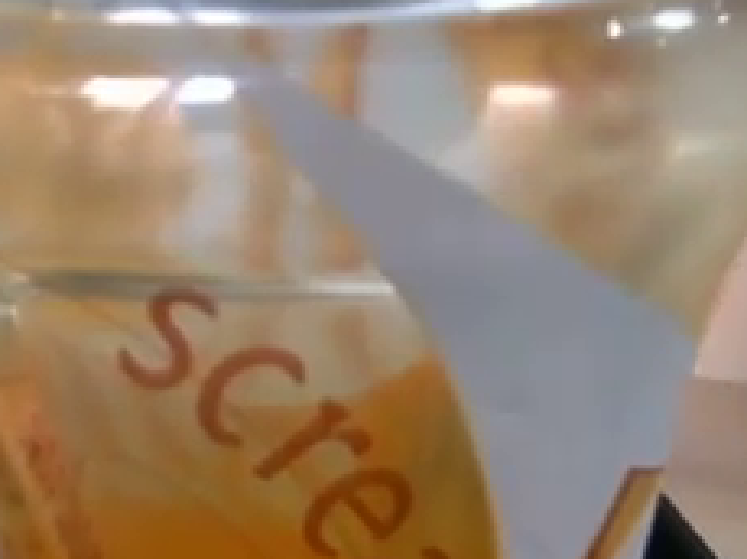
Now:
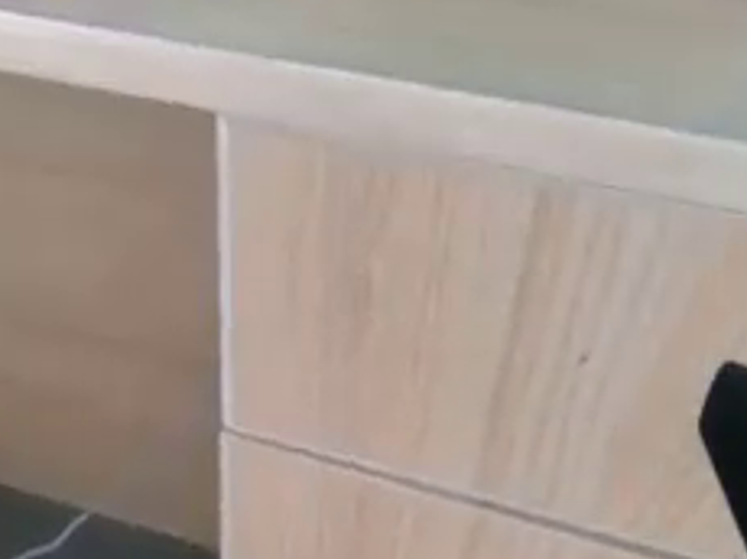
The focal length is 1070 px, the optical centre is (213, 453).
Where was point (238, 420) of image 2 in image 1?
out of view
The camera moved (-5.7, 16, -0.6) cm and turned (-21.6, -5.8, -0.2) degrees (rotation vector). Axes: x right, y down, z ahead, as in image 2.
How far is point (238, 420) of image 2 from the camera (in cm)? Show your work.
Match in image 1: out of view, so can't triangulate
Depth ~ 38.4 cm
